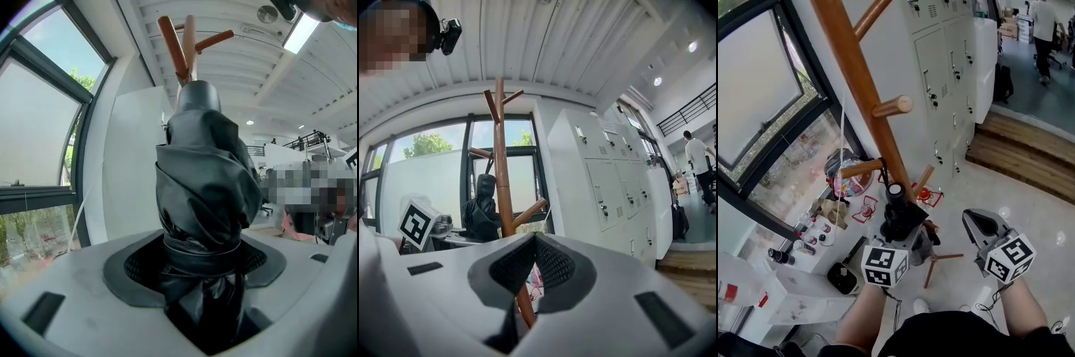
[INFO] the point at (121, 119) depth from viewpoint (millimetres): 664
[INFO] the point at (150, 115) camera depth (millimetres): 622
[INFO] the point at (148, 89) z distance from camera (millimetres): 637
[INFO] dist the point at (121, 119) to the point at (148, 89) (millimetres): 291
